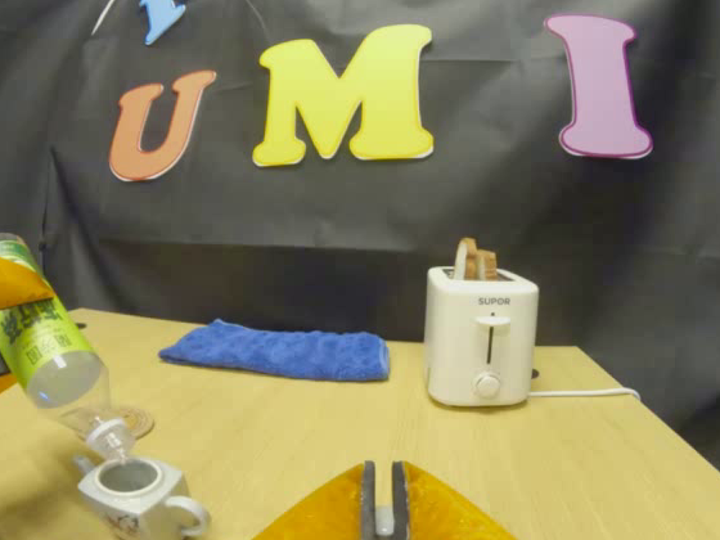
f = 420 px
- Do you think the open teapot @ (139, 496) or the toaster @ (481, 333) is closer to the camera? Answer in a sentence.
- It's the open teapot.
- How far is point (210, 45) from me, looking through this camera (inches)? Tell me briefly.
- Close to 30.7 inches.
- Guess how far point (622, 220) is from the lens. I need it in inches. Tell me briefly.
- About 20.9 inches.
